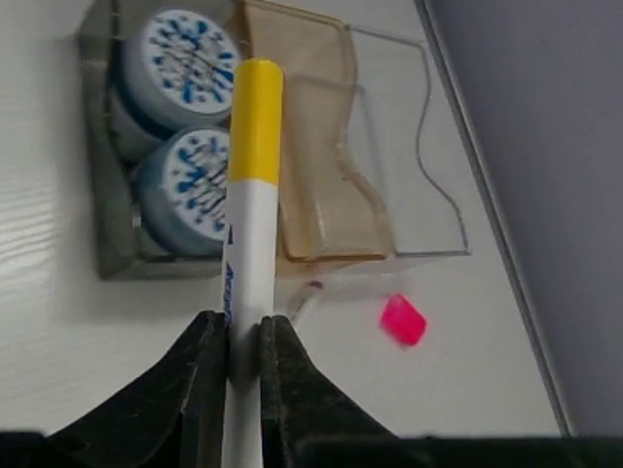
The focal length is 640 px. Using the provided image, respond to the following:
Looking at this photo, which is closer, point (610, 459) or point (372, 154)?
point (610, 459)

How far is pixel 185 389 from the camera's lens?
95mm

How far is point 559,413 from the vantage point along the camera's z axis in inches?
22.47

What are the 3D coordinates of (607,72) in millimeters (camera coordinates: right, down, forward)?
(245, -134, 546)

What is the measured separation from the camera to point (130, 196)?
31.0 cm

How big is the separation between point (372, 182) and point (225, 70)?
7.42 inches

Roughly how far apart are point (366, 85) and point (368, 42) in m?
0.041

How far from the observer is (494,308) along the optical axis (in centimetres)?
54.7

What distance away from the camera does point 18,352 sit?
300mm

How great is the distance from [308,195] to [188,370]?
27.6cm

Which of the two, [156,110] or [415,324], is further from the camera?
[415,324]

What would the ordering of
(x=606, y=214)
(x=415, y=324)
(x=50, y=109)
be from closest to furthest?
(x=50, y=109) → (x=415, y=324) → (x=606, y=214)

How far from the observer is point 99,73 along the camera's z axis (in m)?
0.344

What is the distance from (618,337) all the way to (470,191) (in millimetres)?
184

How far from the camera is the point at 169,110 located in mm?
311

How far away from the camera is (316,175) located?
0.392 m

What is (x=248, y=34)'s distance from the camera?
1.194 ft

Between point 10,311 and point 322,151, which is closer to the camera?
point 10,311

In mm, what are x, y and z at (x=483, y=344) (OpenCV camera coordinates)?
(139, 90, 525)

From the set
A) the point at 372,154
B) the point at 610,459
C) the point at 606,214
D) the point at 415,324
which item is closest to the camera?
the point at 610,459

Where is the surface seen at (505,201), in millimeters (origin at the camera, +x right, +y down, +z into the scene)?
(187, -31, 627)

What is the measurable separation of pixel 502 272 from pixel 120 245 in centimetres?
36.1

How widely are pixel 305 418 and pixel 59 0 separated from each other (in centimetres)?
35.7
